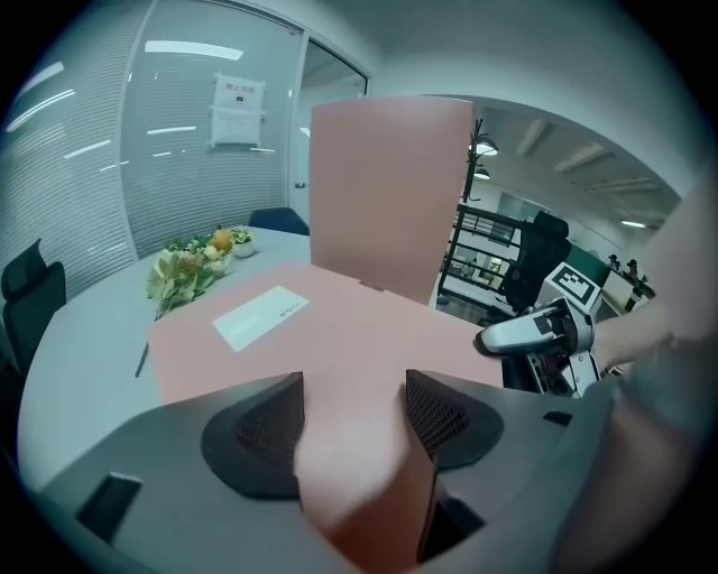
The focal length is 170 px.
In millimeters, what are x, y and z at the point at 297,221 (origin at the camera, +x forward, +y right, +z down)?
(1060, -396, -459)

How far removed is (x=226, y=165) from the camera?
0.751 m

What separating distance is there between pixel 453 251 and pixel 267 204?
1.702 m

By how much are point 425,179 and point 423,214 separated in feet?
0.157

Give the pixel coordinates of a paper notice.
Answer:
(237, 116)

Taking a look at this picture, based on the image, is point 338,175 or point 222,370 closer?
point 222,370

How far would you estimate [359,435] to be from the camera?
0.252ft

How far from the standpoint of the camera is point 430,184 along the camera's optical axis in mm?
196

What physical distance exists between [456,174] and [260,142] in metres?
1.331

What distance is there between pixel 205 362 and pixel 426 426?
151mm

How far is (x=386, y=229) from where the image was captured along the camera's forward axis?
0.250m

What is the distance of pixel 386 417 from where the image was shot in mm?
86

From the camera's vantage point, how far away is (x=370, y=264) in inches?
11.36

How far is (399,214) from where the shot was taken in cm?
23.2

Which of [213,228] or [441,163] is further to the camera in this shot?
[213,228]

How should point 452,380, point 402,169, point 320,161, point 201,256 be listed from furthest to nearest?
point 201,256
point 320,161
point 402,169
point 452,380

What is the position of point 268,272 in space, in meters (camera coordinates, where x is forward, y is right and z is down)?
(0.182, -0.101, -0.019)

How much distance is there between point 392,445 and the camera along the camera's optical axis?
73mm
